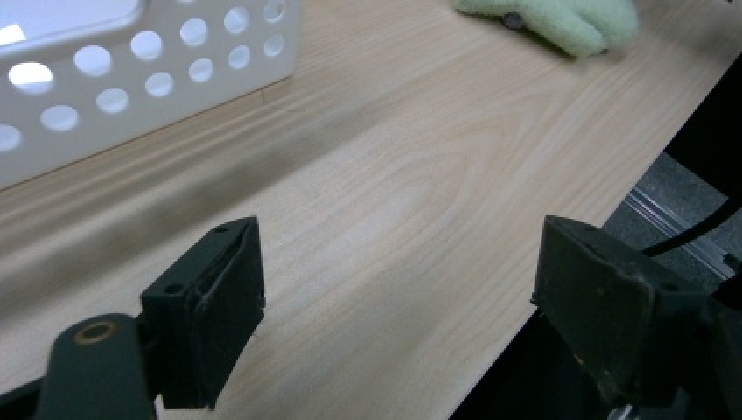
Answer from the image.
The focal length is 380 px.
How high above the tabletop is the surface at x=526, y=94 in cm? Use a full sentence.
Relative to the tabletop, the height of the surface at x=526, y=94 is 0.0 cm.
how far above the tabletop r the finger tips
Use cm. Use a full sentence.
The tool tip's height over the tabletop is 2.4 cm.
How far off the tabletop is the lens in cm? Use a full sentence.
The camera is 12.1 cm above the tabletop.
